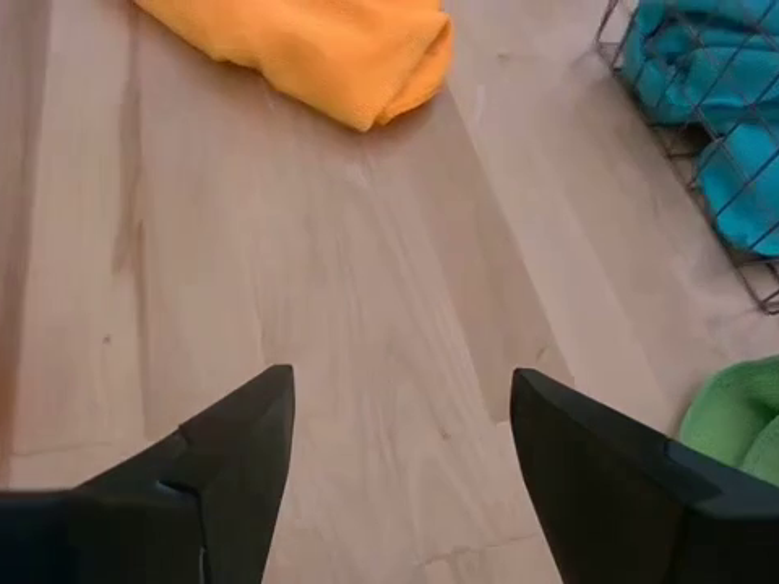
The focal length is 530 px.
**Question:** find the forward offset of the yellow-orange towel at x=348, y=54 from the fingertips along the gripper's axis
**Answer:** 21.0 centimeters

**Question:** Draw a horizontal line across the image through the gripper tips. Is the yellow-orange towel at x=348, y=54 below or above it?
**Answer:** above

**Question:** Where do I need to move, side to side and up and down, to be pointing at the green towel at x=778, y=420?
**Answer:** right: 18.3 centimeters and down: 8.3 centimeters

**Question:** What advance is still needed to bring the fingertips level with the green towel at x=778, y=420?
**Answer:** 10.8 centimeters

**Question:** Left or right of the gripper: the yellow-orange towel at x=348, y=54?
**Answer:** left

